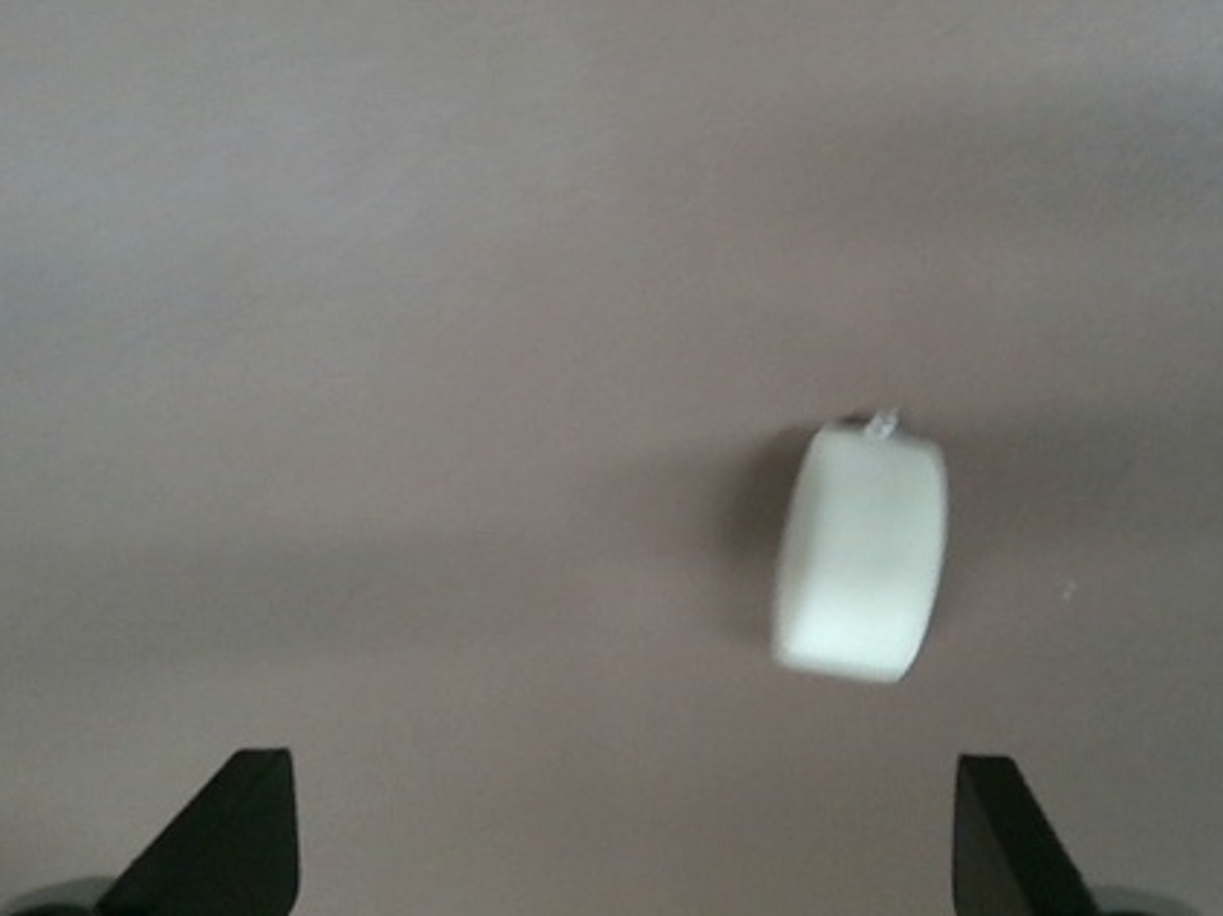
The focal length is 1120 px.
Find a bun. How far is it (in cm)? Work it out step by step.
Location: (863, 550)
Edges: (842, 675), (885, 418)
Size in the image = sqrt((885 - 842)**2 + (675 - 418)**2) = 261 px
Physical size ~ 6.8 cm
Distance = focal length * physical size / size in the image = 1120 * 6.8 / 261 = 29.2 cm
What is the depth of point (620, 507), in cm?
31.3
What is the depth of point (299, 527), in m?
0.313
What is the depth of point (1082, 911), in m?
0.114
